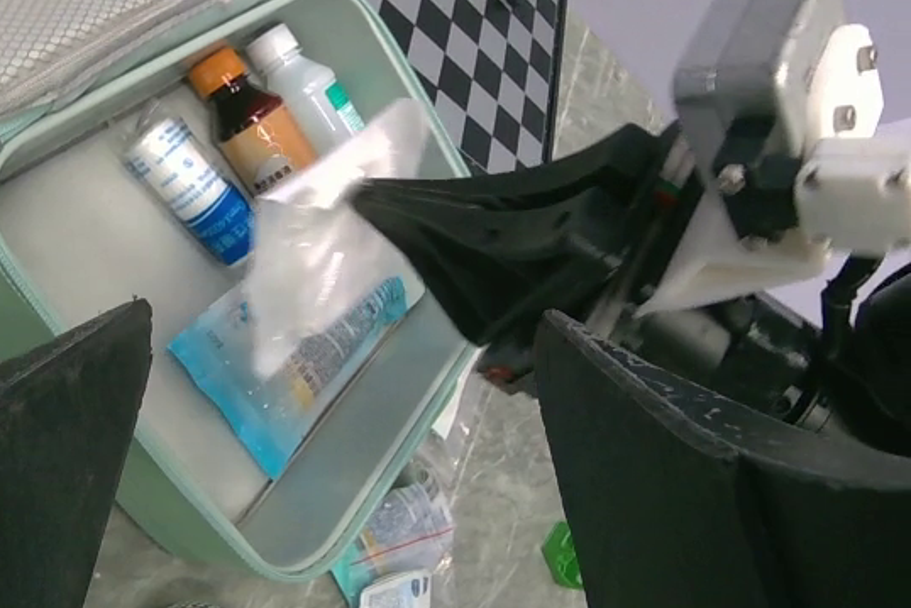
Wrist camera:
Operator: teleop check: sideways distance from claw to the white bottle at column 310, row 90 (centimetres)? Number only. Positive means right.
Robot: -3.0
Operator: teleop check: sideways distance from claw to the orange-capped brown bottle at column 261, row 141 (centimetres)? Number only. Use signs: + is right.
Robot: -5.4
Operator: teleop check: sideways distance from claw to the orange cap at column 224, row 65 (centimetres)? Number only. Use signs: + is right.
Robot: -7.4
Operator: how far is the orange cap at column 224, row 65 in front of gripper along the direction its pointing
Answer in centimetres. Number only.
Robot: 21.8
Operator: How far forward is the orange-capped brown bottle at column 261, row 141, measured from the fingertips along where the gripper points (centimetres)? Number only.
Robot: 18.9
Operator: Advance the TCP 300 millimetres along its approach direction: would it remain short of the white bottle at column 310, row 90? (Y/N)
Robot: N
